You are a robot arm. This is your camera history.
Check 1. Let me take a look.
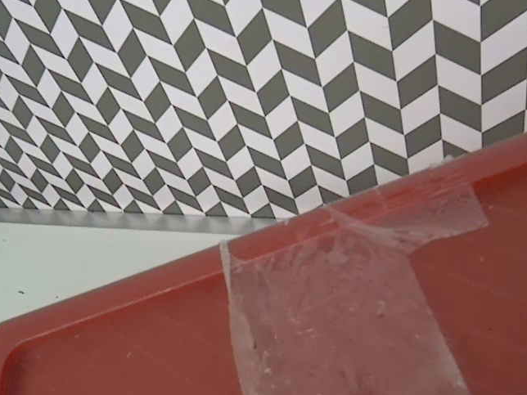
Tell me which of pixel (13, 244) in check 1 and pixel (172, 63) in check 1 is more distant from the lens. pixel (13, 244) in check 1
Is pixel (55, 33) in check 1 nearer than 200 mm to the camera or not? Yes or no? No
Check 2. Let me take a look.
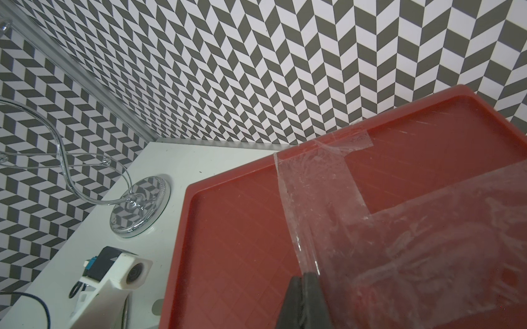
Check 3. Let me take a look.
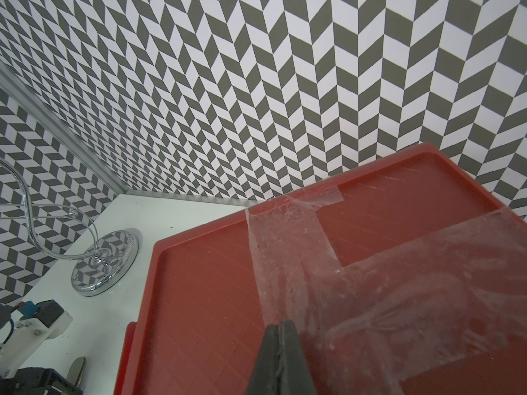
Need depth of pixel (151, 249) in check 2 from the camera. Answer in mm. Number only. 497
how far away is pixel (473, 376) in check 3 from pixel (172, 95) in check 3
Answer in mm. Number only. 452
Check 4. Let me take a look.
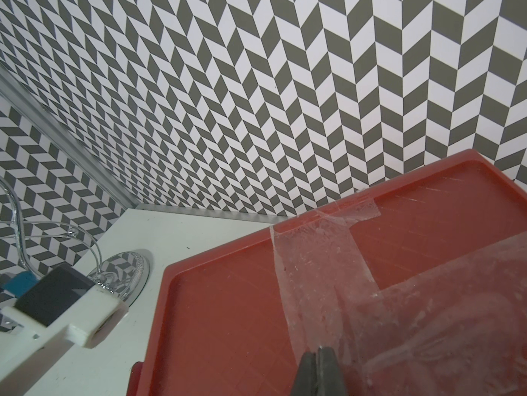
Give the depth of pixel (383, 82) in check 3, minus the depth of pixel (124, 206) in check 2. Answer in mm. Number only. -306
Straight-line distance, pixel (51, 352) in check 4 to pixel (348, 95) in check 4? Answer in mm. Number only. 331
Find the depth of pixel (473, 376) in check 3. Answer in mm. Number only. 93
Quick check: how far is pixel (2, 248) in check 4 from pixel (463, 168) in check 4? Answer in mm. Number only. 838
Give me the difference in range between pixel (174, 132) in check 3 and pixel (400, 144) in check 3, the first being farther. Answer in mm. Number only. 139
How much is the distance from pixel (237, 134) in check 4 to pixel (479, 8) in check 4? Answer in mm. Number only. 316
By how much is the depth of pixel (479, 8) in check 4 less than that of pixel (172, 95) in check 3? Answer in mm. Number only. 186
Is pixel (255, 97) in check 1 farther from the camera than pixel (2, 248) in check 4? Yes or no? No
